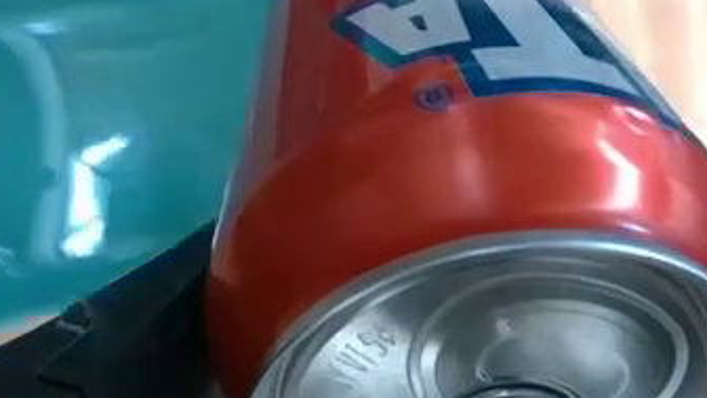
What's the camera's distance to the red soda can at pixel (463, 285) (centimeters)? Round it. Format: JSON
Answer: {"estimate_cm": 6}
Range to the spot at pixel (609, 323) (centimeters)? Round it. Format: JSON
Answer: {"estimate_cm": 7}
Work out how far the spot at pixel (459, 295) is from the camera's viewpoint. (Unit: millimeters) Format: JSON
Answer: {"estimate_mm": 64}
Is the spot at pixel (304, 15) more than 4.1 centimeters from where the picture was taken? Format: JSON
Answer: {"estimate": true}
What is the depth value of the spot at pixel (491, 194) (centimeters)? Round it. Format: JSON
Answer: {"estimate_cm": 6}
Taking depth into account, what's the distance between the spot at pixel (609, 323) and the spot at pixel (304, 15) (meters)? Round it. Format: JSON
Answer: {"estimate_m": 0.06}
